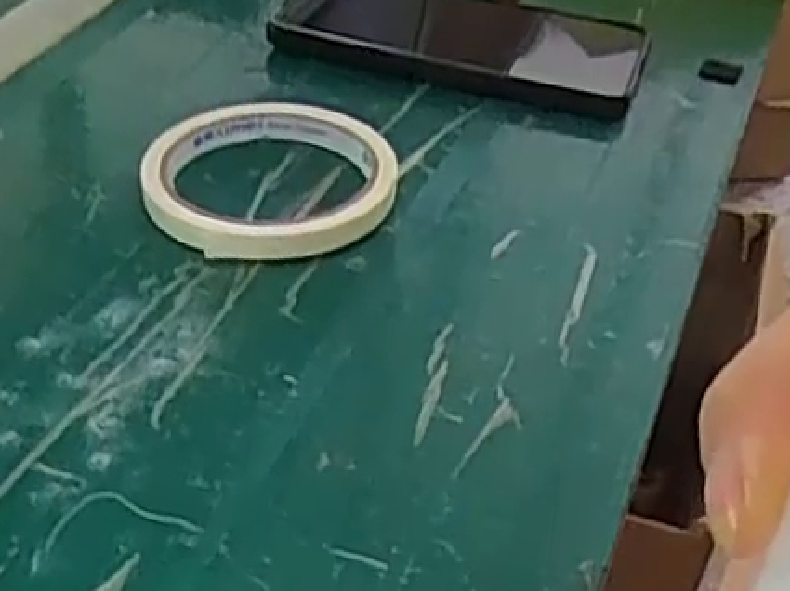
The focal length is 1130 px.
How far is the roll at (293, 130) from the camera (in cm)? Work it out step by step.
Edge pixels: (138, 181), (399, 181)
True span ≈ 10.0 cm
Span in the image = 399 - 138 = 261 px
Depth = focal length * true span / span in the image = 1130 * 10.0 / 261 = 43.3 cm
